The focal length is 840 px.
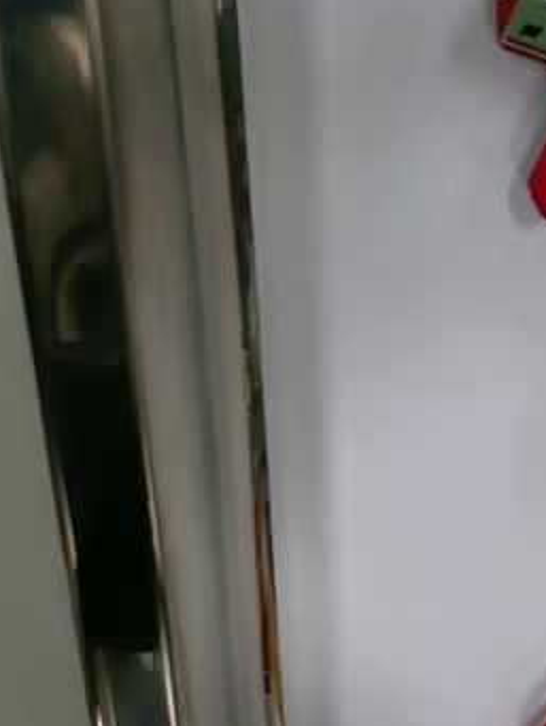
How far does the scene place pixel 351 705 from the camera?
0.453 feet

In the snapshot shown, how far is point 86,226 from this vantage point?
8.4 cm

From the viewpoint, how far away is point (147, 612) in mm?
98

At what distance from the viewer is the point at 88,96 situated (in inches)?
3.09

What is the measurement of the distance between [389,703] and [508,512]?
39mm

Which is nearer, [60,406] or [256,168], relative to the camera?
[60,406]

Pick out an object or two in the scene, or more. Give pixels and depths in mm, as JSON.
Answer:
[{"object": "tray", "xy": [92, 147], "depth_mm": 81}]

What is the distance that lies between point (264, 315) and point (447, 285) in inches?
0.97

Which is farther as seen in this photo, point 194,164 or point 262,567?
point 262,567

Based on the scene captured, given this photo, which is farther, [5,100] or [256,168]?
[256,168]

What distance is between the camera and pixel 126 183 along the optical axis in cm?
8.4

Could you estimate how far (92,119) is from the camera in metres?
0.080

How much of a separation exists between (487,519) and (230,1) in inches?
3.15

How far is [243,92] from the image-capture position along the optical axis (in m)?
0.107

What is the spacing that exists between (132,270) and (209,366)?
20mm

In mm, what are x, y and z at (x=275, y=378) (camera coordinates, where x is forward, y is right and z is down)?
(121, 0, 2)

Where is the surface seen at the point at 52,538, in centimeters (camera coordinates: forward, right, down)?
(13.0, -3.5, 2.8)

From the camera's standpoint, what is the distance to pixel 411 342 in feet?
0.390
